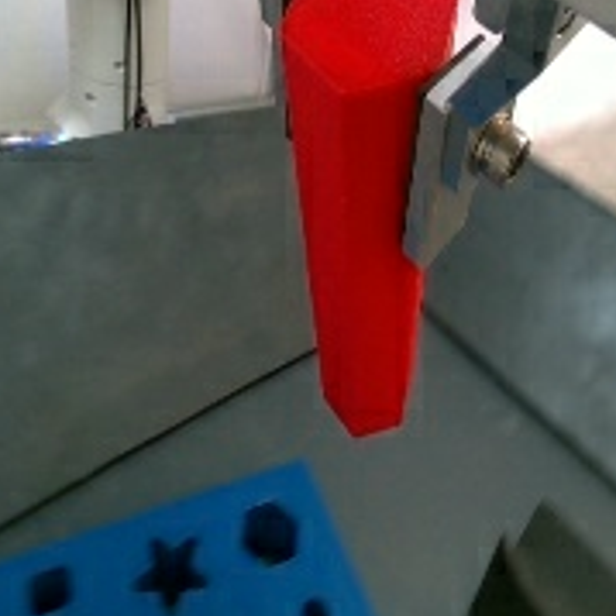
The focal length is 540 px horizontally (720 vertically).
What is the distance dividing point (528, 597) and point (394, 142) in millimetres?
342

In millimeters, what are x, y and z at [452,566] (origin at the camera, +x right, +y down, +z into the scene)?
(123, 164, 459)

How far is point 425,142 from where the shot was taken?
11.8cm

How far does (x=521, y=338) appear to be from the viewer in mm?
624

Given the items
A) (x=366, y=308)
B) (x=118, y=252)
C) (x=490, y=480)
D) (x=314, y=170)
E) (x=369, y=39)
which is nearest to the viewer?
(x=369, y=39)

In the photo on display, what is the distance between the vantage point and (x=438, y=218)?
130mm

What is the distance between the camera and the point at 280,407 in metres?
0.542

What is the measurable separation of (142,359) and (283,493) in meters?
0.161

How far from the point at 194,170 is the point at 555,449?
0.438m

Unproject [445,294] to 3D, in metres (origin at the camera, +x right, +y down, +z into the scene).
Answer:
(0.176, -0.013, 0.681)

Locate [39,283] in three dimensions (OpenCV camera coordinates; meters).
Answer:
(-0.212, -0.015, 0.434)

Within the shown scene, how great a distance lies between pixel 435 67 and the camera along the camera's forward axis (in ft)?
0.384

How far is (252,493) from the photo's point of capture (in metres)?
0.408

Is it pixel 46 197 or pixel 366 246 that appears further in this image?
pixel 46 197

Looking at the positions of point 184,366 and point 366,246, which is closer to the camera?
point 366,246

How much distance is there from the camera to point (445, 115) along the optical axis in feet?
0.361

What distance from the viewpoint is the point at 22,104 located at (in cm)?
85.3

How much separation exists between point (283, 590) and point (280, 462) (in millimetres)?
140

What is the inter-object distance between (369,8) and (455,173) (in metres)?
0.038

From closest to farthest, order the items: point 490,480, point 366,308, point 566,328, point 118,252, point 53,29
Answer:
point 366,308 < point 118,252 < point 490,480 < point 566,328 < point 53,29

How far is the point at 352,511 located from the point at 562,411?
268 mm

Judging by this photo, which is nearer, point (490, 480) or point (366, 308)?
point (366, 308)

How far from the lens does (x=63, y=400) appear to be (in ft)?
1.442
